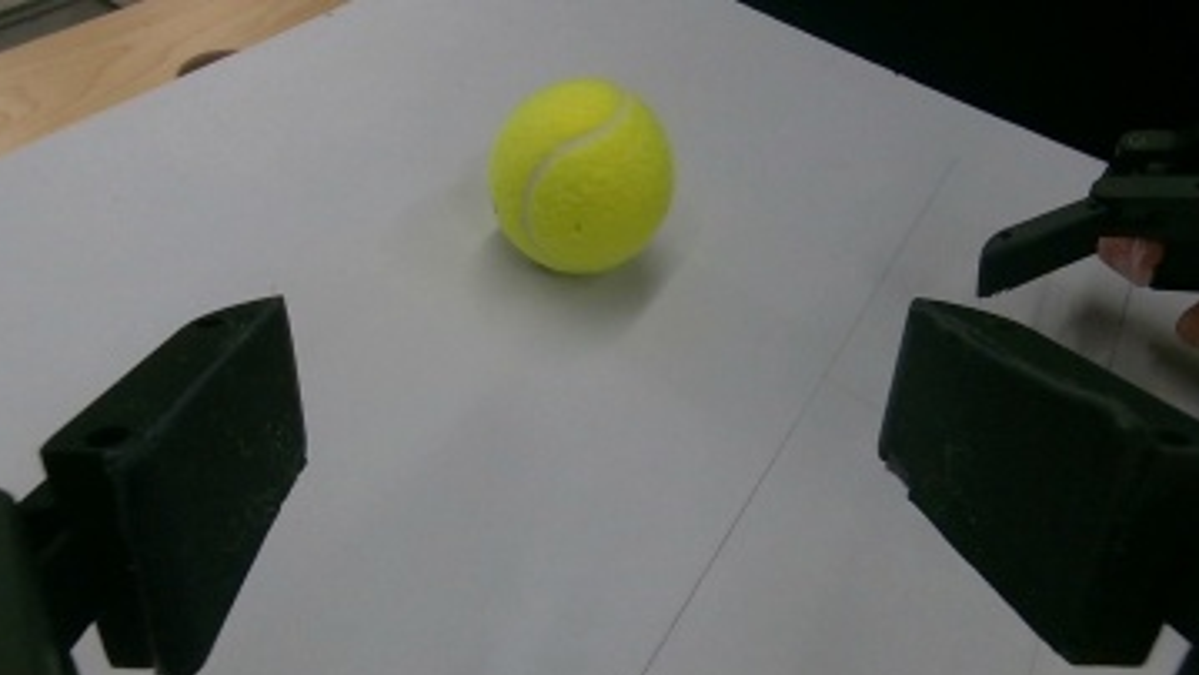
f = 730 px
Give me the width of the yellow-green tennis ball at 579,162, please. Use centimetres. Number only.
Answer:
6
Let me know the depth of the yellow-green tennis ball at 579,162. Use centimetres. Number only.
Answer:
23
